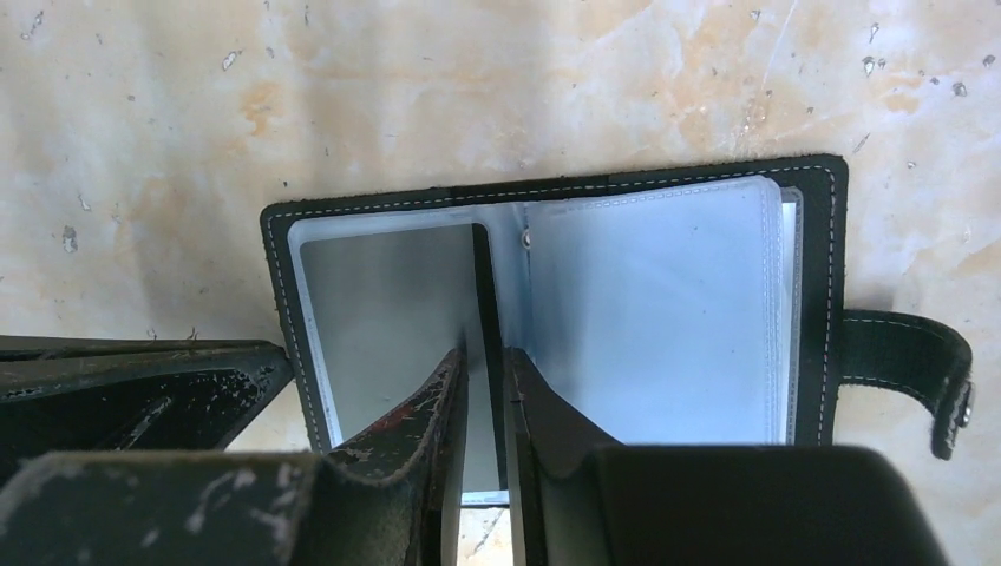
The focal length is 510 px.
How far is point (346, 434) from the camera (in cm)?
16.7
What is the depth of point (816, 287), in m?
0.132
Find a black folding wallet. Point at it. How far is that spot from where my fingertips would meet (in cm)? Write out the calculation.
Where the fingertips would meet: at (487, 356), depth: about 14.9 cm
Black folding wallet: at (655, 277), depth: about 13.6 cm
Forward = object depth - fingertip depth = 13.6 - 14.9 = -1.3 cm
Right of the fingertips: about 4.5 cm
Down from the fingertips: about -2.3 cm
Distance = sqrt(forward^2 + right^2 + down^2) = sqrt((-1.3)^2 + 4.5^2 + (-2.3)^2) = 5.2 cm
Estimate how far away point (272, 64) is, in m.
0.141
